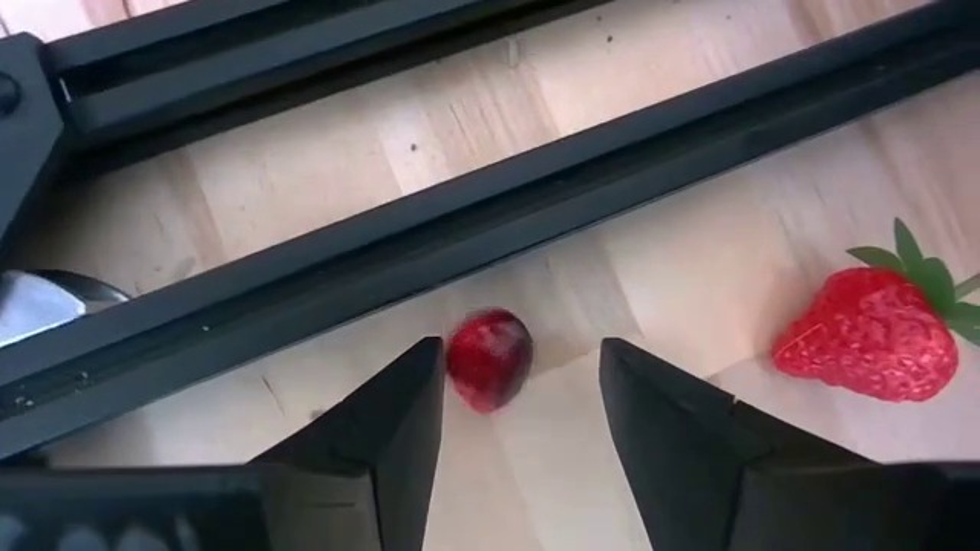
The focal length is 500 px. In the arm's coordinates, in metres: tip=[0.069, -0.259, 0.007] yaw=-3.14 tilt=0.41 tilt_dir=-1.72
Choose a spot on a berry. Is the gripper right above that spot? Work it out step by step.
Berry: at (490, 357)
Spot straight below the gripper: (531, 356)
Offset right in the picture ≈ -0.010 m
Offset up in the picture ≈ 0.000 m
Picture right, in the arm's axes = (cos(yaw), sin(yaw)) = (cos(-3.14), sin(-3.14)) = (-1.000, -0.002)
Picture up, in the arm's axes = (-sin(yaw), cos(yaw)) = (0.002, -1.000)
Move = offset right · picture right + offset up · picture up = -0.010 · (-1.000, -0.002) + 0.000 · (0.002, -1.000) = (0.010, 0.000) m
New position = tip + move = (0.069, -0.259) + (0.010, 0.000) = (0.079, -0.259) m
Distance to move = √(0.010² + 0.000²) = 0.010 m
Lined up (within 0.02 m)? 0.010 < 0.02, so yes
